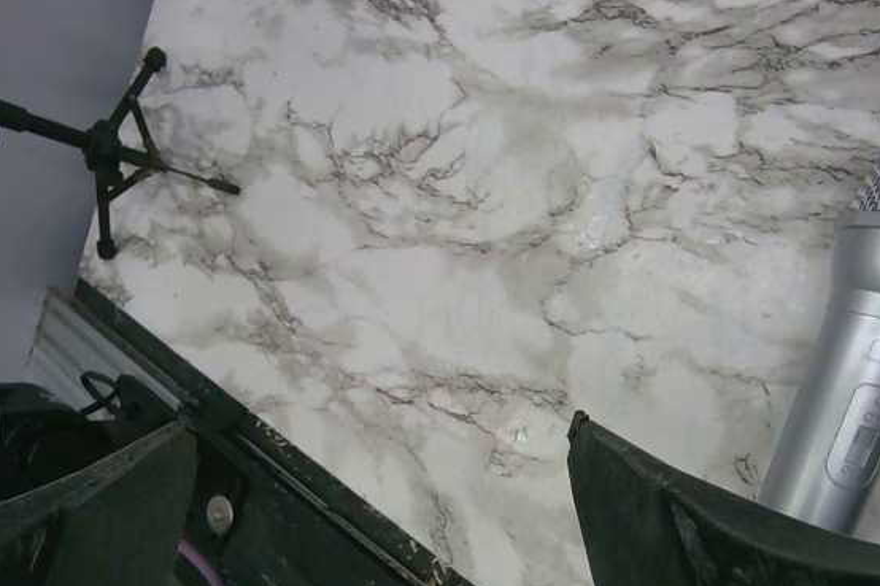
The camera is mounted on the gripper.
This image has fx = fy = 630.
how far forward must the claw go to be level with the silver microphone at <855, 386>
Tell me briefly.
Something like 1.9 in.

how far left or right do the fingers have to go to be in line with the silver microphone at <855, 386>
Tell me briefly.
For the silver microphone at <855, 386>: 6.4 in to the right.

